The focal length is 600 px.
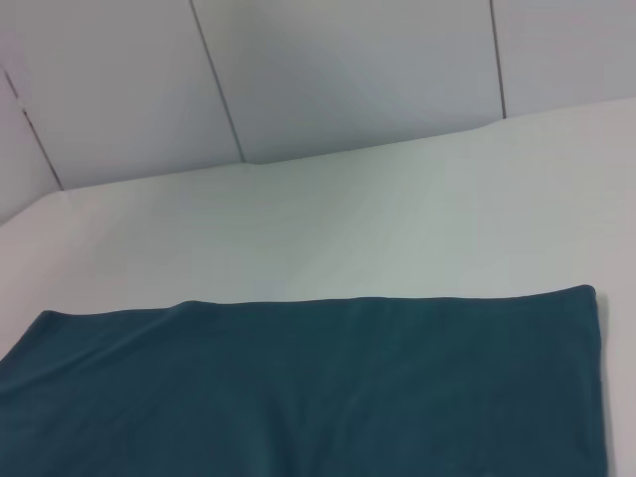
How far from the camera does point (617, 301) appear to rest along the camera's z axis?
0.43 metres

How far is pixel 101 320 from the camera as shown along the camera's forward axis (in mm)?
622

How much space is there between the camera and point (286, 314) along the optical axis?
0.53 metres

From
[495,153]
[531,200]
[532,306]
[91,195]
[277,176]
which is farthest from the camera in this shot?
[91,195]

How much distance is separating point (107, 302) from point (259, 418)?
12.36 inches

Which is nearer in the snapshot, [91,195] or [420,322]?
[420,322]

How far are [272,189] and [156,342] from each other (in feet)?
1.15

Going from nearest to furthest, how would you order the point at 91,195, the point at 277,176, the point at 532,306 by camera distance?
1. the point at 532,306
2. the point at 277,176
3. the point at 91,195

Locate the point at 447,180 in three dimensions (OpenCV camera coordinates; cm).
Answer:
(14.6, -7.2, 70.8)

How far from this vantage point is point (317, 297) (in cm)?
55.0

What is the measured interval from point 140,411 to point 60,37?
28.35 inches

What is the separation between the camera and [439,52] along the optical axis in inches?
31.15

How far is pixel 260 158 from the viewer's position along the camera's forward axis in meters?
0.95

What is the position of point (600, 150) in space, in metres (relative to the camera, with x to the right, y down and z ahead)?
(0.304, -0.100, 0.666)

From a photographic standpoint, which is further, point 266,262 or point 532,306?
point 266,262

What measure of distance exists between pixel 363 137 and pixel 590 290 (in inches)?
19.02

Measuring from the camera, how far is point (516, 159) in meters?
0.71

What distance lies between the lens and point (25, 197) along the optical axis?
3.447 feet

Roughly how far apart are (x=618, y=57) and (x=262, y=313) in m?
0.56

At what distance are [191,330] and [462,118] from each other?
0.49m

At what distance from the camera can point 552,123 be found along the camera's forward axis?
2.558ft

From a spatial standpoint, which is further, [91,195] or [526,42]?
[91,195]

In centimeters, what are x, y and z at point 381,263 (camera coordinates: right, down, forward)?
(5.5, 2.1, 57.4)
